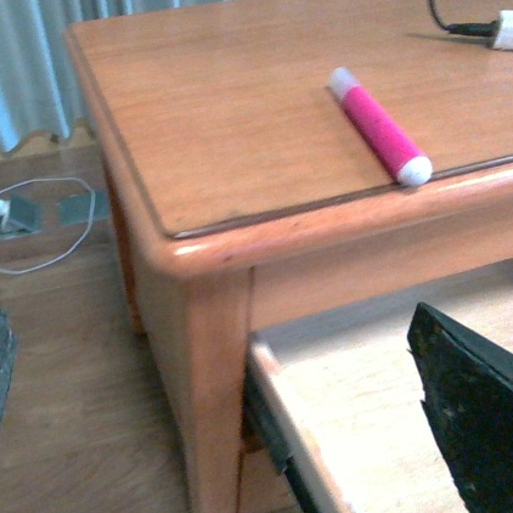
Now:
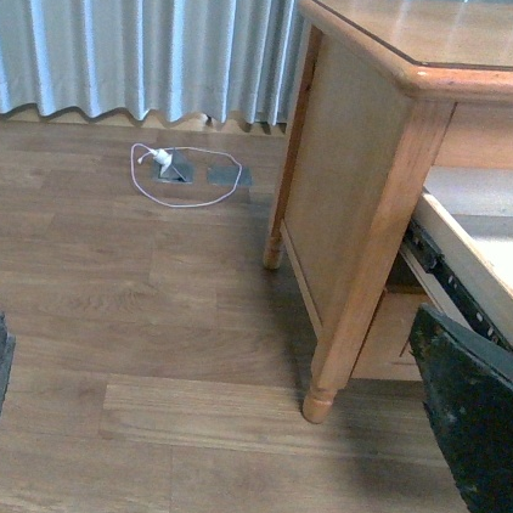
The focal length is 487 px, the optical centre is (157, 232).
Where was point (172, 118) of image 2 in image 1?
[7, 147]
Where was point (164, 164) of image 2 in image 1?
[3, 215]
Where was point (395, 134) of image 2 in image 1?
[180, 312]
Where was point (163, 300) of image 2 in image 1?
[18, 421]
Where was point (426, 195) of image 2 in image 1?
[256, 351]
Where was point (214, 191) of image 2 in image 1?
[66, 235]
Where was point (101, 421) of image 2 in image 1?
out of view
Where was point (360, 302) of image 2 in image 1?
[215, 474]
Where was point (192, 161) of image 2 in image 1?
[38, 198]
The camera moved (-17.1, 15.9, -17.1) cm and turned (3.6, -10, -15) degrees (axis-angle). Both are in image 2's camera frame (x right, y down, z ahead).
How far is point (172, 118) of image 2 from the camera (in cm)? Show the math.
Same point in image 1: (7, 147)
Lens distortion: small
Without the rotation = (7, 147) rotated by (-3.6, 10, 15) degrees = (118, 157)
Parallax in x = 118 - 172 = -54 px
Pixels from centre = 118 - 157 = -39 px
Depth = (focal length * move right - pixels from centre * move ahead) / parallax = (487 * (-17.1) - (-39) * (-17.1)) / (-54) = (-8327.7 - 666.9) / (-54) = -8994.6 / (-54) = 166.6 cm
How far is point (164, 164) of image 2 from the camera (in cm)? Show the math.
Same point in image 1: (3, 215)
Lens distortion: small
Without the rotation = (3, 215) rotated by (-3.6, 10, 15) degrees = (97, 218)
Parallax in x = 97 - 164 = -67 px
Pixels from centre = 97 - 157 = -60 px
Depth = (focal length * move right - pixels from centre * move ahead) / parallax = (487 * (-17.1) - (-60) * (-17.1)) / (-67) = (-8327.7 - 1026) / (-67) = -9353.7 / (-67) = 139.6 cm
